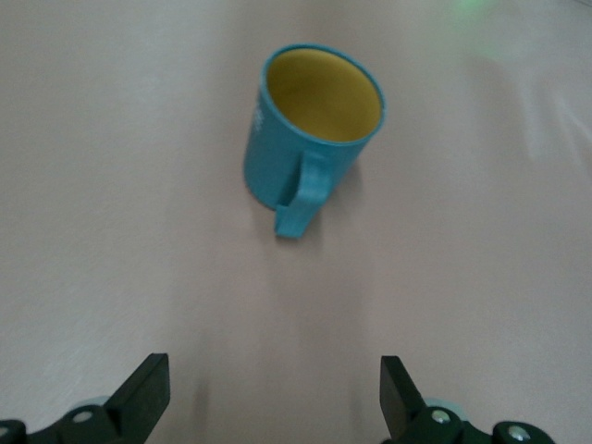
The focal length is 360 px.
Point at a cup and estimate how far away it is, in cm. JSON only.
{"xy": [319, 110], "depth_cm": 26.6}
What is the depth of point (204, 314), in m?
0.233
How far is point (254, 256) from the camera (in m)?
0.260
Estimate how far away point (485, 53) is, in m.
0.484
